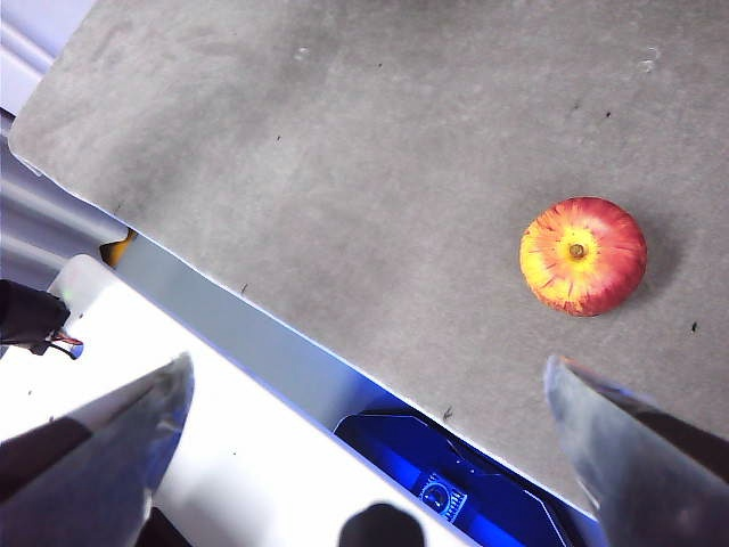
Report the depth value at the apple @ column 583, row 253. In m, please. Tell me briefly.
The distance from the camera to the apple @ column 583, row 253 is 0.295 meters.
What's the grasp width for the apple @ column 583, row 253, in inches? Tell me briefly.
The apple @ column 583, row 253 measures 2.7 inches across.
